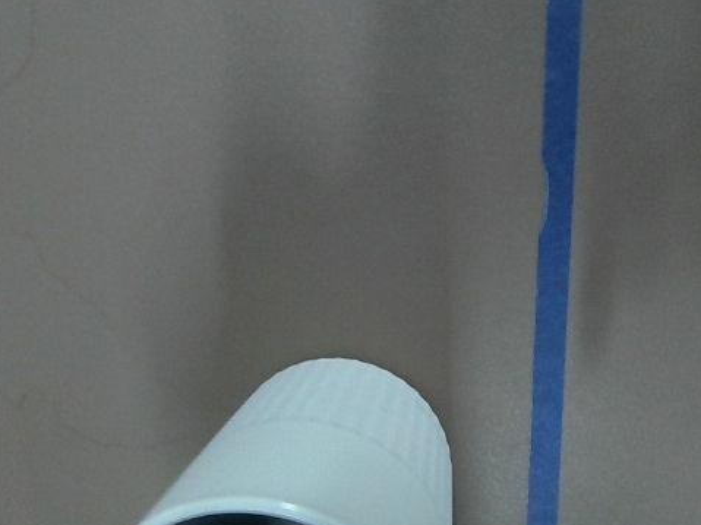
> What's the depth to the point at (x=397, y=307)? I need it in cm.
22.1 cm
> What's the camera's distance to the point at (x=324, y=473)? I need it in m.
0.153 m
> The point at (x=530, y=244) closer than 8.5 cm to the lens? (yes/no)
no
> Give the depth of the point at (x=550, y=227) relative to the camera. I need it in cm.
20.7 cm
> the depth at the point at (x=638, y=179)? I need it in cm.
20.0 cm
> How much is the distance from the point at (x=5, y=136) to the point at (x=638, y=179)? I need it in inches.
8.2 in
